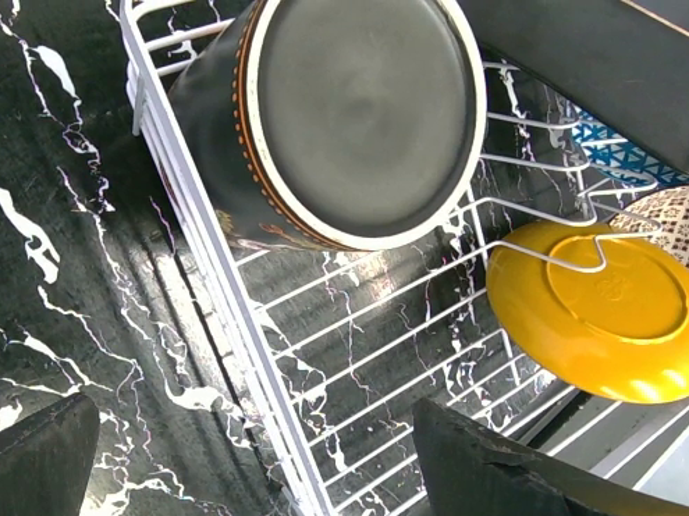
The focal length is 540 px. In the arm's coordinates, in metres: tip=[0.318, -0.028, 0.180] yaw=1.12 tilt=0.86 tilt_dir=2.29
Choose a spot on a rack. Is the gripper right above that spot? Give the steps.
Rack: pixel (348, 459)
Going straight down, the gripper lands at: (134, 346)
Gap right in the image ~ 0.146 m
Gap up in the image ~ -0.084 m
Image right, in the arm's axes = (cos(yaw), sin(yaw)) = (cos(1.12), sin(1.12)) = (0.436, 0.900)
Image up, in the arm's axes = (-sin(yaw), cos(yaw)) = (-0.900, 0.436)
Move = gap right * image right + gap up * image up = 0.146 * (0.436, 0.900) + (-0.084) * (-0.900, 0.436) = (0.139, 0.095) m
Target = tip + move = (0.318, -0.028) + (0.139, 0.095) = (0.457, 0.067) m
Length of the move = sqrt(0.139**2 + 0.095**2) = 0.168 m
Lined up (within 0.02 m)? 0.168 >= 0.02, so no
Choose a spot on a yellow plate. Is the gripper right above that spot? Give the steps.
Yellow plate: pixel (620, 333)
Going straight down, the gripper lands at: (134, 346)
Gap right in the image ~ 0.265 m
Gap up in the image ~ 0.010 m
Image right, in the arm's axes = (cos(yaw), sin(yaw)) = (cos(1.12), sin(1.12)) = (0.436, 0.900)
Image up, in the arm's axes = (-sin(yaw), cos(yaw)) = (-0.900, 0.436)
Move = gap right * image right + gap up * image up = 0.265 * (0.436, 0.900) + 0.010 * (-0.900, 0.436) = (0.107, 0.243) m
Target = tip + move = (0.318, -0.028) + (0.107, 0.243) = (0.425, 0.215) m
Length of the move = sqrt(0.107**2 + 0.243**2) = 0.266 m
Lined up (within 0.02 m)? 0.266 >= 0.02, so no
